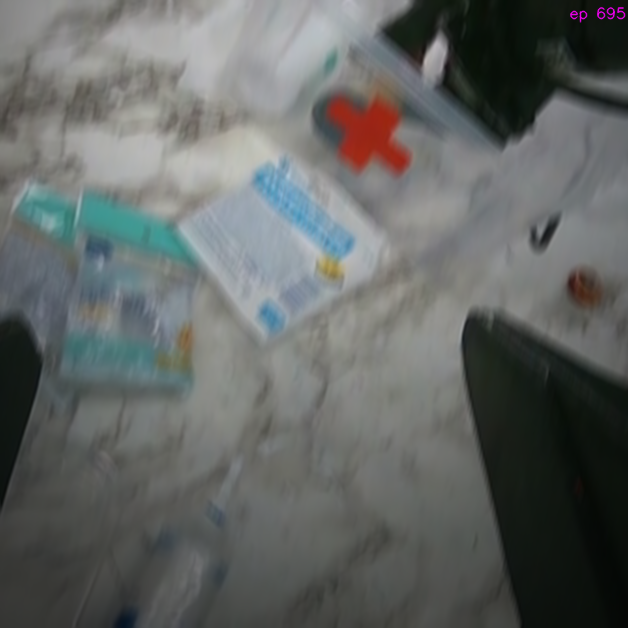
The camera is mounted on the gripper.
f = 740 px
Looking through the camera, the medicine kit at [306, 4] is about 38.2 cm away.
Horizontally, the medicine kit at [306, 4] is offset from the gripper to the right.
